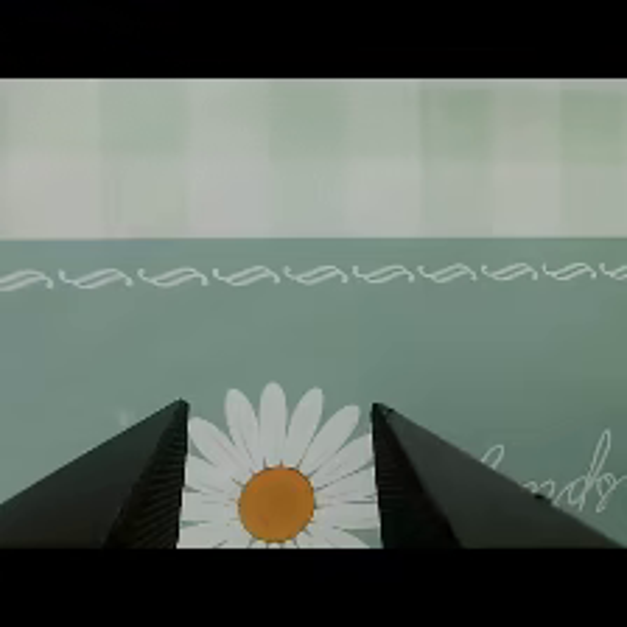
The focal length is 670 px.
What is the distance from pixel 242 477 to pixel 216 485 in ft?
0.041

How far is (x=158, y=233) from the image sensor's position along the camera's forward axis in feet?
1.033

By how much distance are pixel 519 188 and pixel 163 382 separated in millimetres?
209

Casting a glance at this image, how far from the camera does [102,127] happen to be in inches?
12.18

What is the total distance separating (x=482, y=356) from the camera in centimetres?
35.0

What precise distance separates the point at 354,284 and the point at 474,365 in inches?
3.04

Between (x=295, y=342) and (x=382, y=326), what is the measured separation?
45 mm

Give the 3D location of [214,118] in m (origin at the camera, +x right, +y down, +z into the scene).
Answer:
(-0.037, -0.098, 0.320)

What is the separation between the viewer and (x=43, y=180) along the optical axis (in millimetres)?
304

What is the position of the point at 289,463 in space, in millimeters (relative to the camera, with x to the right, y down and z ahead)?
(-1, 68, 327)

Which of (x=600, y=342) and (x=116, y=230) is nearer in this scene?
(x=116, y=230)

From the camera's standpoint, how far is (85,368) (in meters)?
0.307

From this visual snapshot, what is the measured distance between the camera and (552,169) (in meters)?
0.358

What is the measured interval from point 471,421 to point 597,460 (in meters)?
0.079

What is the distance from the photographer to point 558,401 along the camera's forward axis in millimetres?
360

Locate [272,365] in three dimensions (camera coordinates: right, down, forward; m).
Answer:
(-0.009, 0.020, 0.325)

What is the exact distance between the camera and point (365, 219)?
33.6 centimetres

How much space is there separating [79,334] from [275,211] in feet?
0.357

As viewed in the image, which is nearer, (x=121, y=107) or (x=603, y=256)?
(x=121, y=107)

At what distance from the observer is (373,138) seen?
33.7 cm

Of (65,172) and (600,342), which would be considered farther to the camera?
(600,342)
